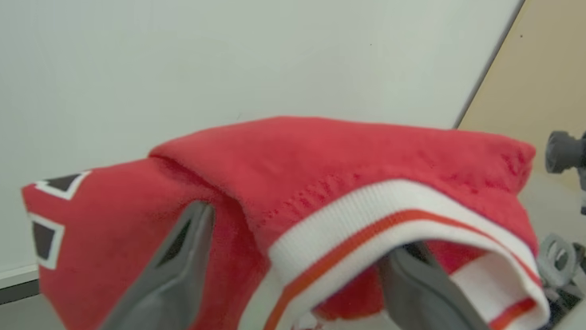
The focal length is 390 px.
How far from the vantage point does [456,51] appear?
138.3cm

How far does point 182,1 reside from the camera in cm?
62.5

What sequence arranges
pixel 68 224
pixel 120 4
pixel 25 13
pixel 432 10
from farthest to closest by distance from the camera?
pixel 432 10
pixel 120 4
pixel 25 13
pixel 68 224

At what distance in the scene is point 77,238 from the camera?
12.1 cm

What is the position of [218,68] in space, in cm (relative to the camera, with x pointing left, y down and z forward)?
(13.9, -18.0, 73.4)

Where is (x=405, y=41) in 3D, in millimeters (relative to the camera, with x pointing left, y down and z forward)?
(-317, -348, 1122)

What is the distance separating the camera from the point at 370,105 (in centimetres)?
116.0

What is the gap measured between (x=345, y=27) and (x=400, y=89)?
1.275 feet

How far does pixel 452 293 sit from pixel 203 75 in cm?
69.7

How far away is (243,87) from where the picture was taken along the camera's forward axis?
0.799 m

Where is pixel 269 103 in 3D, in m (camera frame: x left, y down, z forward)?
(0.051, -0.135, 0.870)

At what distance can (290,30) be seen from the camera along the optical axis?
2.670ft

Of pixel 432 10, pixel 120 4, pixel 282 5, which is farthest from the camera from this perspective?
pixel 432 10

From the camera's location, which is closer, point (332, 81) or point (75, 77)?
point (75, 77)

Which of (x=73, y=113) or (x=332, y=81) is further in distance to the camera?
(x=332, y=81)

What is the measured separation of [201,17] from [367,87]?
573 millimetres

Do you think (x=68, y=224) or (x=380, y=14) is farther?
(x=380, y=14)

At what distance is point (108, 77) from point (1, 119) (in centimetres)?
15.8

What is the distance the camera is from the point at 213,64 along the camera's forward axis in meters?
0.721

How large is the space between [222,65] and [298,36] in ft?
0.638

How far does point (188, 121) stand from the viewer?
0.743 m

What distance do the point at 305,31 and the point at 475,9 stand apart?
0.794 metres

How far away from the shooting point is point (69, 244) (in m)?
0.121
